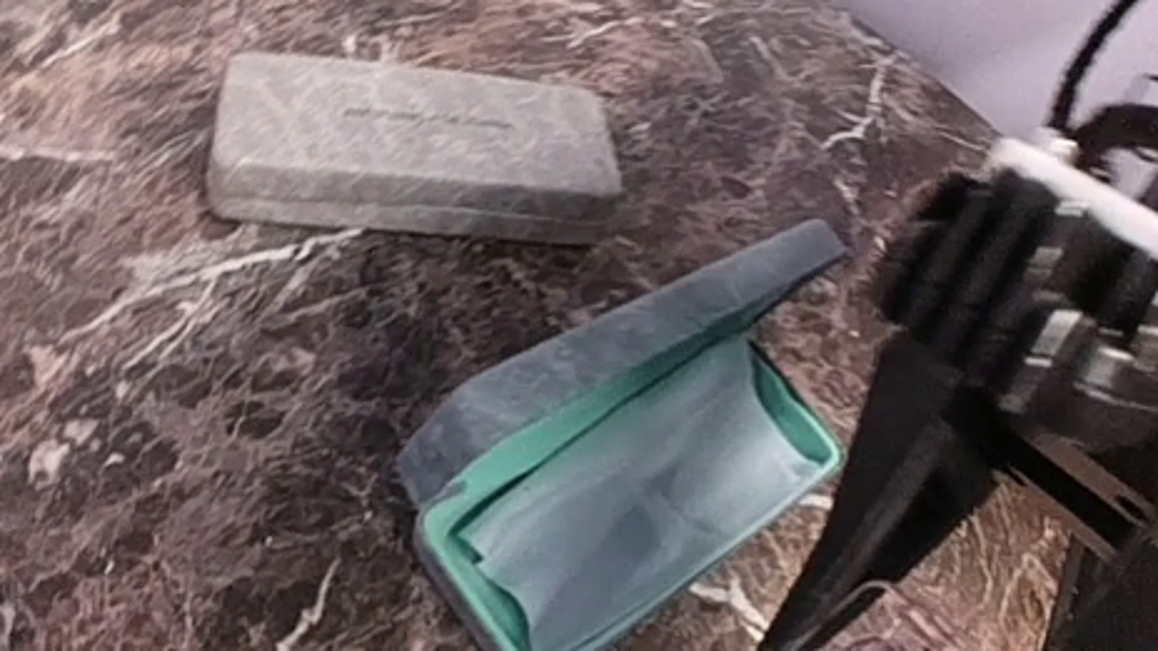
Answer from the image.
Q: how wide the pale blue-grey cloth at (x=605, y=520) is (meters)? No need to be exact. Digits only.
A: 0.06
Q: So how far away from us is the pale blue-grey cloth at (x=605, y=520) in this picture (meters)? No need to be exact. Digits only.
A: 0.28
